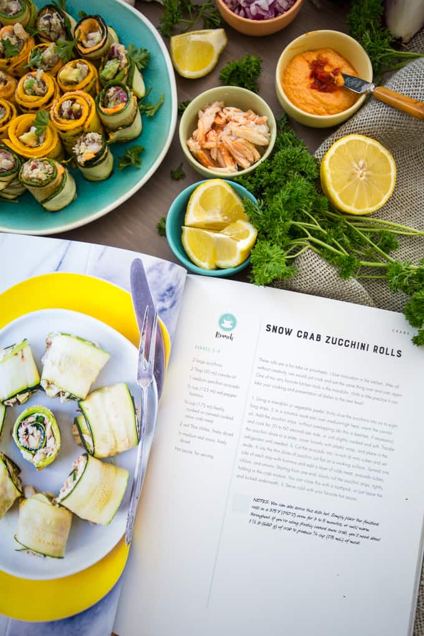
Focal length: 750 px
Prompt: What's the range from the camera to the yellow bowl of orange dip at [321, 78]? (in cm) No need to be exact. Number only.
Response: 63

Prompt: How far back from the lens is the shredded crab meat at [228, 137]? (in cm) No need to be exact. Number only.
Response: 62

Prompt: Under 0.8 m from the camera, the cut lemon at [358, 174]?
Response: yep

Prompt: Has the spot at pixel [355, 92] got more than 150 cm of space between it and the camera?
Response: nope

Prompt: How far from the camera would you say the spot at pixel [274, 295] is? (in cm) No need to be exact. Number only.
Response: 61

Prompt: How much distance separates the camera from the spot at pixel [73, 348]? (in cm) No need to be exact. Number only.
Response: 58

